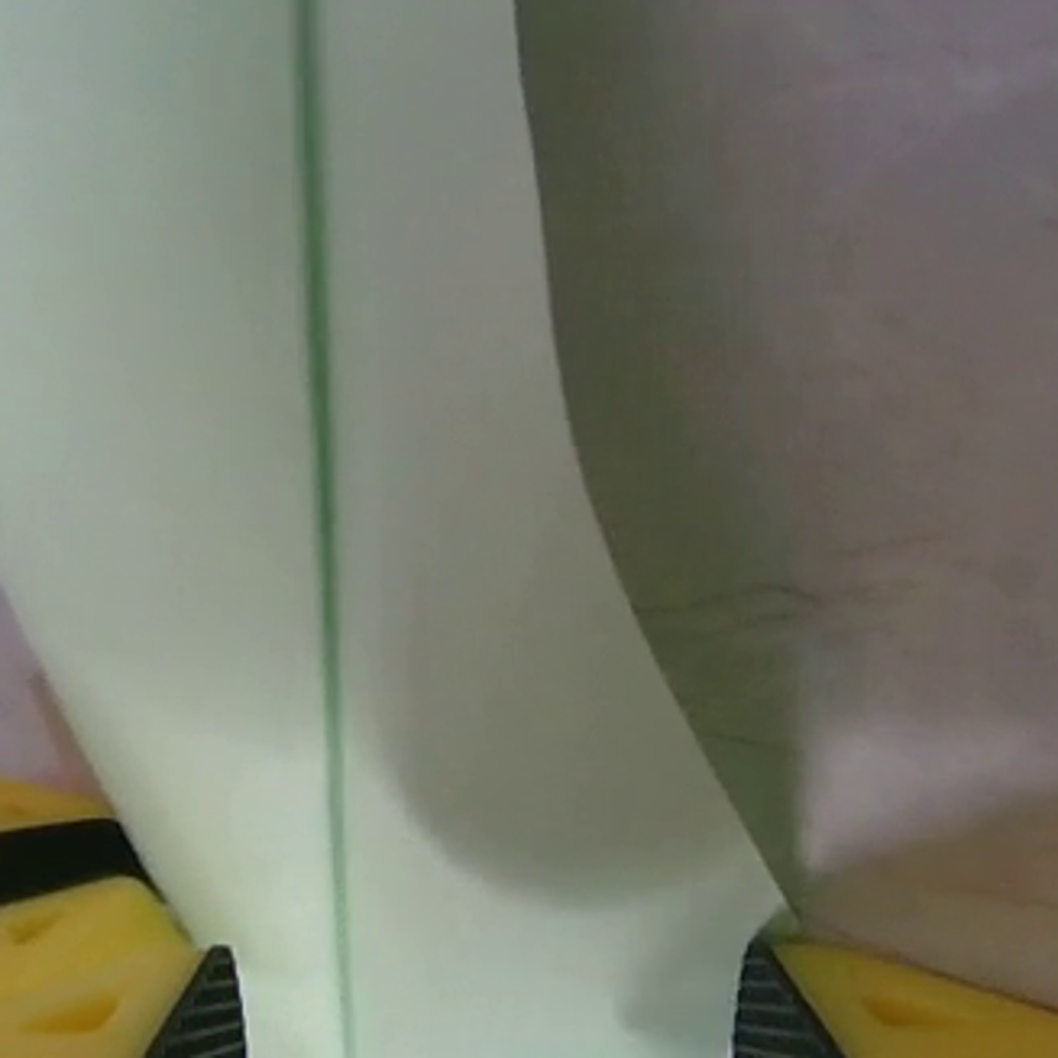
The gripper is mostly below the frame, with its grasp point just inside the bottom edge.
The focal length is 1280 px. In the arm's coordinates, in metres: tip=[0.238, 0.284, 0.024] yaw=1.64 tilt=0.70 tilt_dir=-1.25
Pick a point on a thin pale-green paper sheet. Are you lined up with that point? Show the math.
Thin pale-green paper sheet: at (127, 37)
Spot straight below the gripper: (599, 883)
Error right in the picture: about -0.043 m
Error up in the picture: about 0.059 m
Picture right, in the arm's axes = (cos(yaw), sin(yaw)) = (cos(1.64), sin(1.64)) = (-0.069, 0.998)
Picture up, in the arm's axes = (-sin(yaw), cos(yaw)) = (-0.998, -0.069)
Move = error right * picture right + error up * picture up = -0.043 * (-0.069, 0.998) + 0.059 * (-0.998, -0.069) = (-0.056, -0.047) m
Target = tip + move = (0.238, 0.284) + (-0.056, -0.047) = (0.182, 0.237) m
Length of the move = sqrt((-0.056)^2 + (-0.047)^2) = 0.073 m
Lined up (within 0.02 m)? 0.073 >= 0.02, so no
